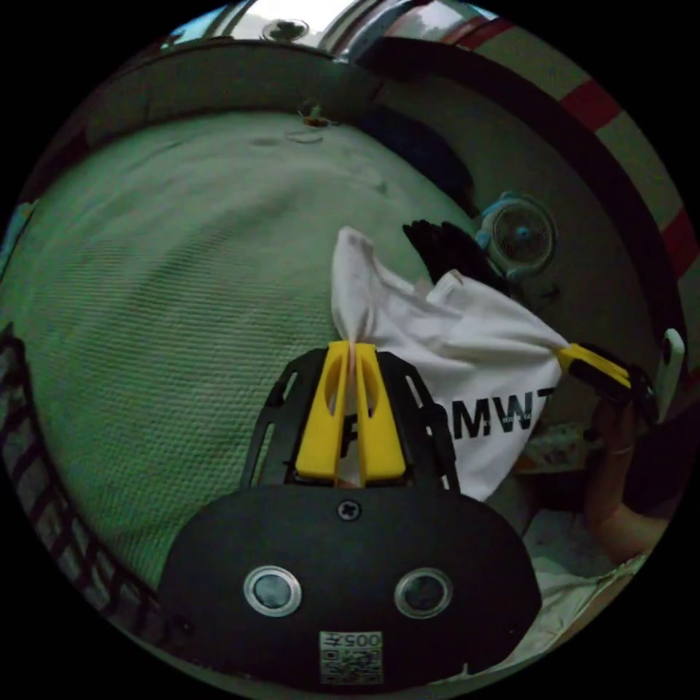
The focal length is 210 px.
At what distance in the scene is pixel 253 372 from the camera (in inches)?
7.10

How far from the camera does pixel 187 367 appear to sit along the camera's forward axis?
15.4cm

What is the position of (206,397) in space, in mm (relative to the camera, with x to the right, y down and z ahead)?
(-131, 37, 155)

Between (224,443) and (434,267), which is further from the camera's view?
(434,267)

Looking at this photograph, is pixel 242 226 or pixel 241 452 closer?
pixel 241 452

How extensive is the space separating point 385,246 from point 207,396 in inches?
13.14

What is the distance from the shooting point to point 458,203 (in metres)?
0.74

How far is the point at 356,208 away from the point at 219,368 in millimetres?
359

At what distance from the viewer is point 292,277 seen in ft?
0.75

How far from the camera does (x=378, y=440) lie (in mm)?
71

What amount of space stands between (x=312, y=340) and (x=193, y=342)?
0.12 metres

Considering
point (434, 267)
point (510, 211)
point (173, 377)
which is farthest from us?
point (510, 211)

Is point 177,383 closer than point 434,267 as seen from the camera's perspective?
Yes

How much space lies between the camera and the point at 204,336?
168 millimetres

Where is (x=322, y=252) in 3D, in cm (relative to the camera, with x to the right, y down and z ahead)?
(-4.2, -14.1, 26.0)

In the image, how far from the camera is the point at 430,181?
0.70 metres

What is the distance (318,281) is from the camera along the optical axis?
0.24 meters

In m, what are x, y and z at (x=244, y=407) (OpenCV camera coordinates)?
(-0.098, 0.046, 0.168)

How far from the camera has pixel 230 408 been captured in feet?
0.53

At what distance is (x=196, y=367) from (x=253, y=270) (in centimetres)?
12.3

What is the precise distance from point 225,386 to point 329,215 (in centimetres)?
30.2

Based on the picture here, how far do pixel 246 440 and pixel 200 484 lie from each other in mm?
62

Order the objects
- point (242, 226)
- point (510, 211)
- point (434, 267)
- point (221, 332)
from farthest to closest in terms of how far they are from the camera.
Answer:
point (510, 211) → point (434, 267) → point (242, 226) → point (221, 332)
